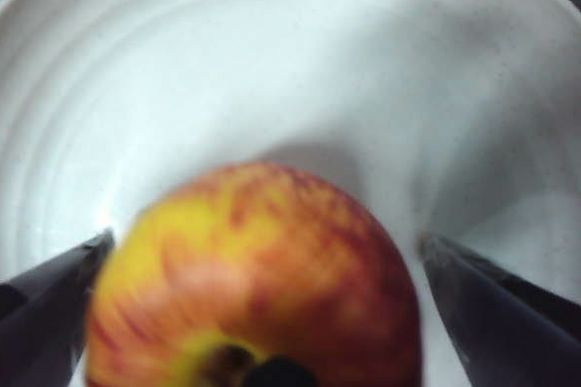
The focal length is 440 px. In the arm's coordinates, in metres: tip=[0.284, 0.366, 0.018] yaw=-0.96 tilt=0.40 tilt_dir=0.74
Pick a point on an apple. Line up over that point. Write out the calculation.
Apple: pixel (258, 263)
Going straight down, the gripper lands at: (271, 244)
Error right in the image: about 0.001 m
Error up in the image: about 0.008 m, after correcting for the viewing angle (in raw pixels, the point is below the landing spot)
Image right, in the arm's axes = (cos(yaw), sin(yaw)) = (cos(-0.96), sin(-0.96)) = (0.574, -0.819)
Image up, in the arm's axes = (-sin(yaw), cos(yaw)) = (0.819, 0.574)
Move = error right * image right + error up * image up = 0.001 * (0.574, -0.819) + 0.008 * (0.819, 0.574) = (0.007, 0.004) m
Target = tip + move = (0.284, 0.366) + (0.007, 0.004) = (0.291, 0.370) m
Length of the move = sqrt(0.007^2 + 0.004^2) = 0.008 m
Lined up before the move (within 0.02 m)? 0.008 < 0.02, so yes
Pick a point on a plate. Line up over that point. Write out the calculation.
Plate: pixel (397, 60)
Going straight down, the gripper lands at: (271, 244)
Error right in the image: about 0.034 m
Error up in the image: about 0.053 m
Image right, in the arm's axes = (cos(yaw), sin(yaw)) = (cos(-0.96), sin(-0.96)) = (0.574, -0.819)
Image up, in the arm's axes = (-sin(yaw), cos(yaw)) = (0.819, 0.574)
Move = error right * image right + error up * image up = 0.034 * (0.574, -0.819) + 0.053 * (0.819, 0.574) = (0.063, 0.003) m
Target = tip + move = (0.284, 0.366) + (0.063, 0.003) = (0.347, 0.369) m
Length of the move = sqrt(0.063^2 + 0.003^2) = 0.063 m
Lined up before the move (within 0.02 m)? 0.063 >= 0.02, so no
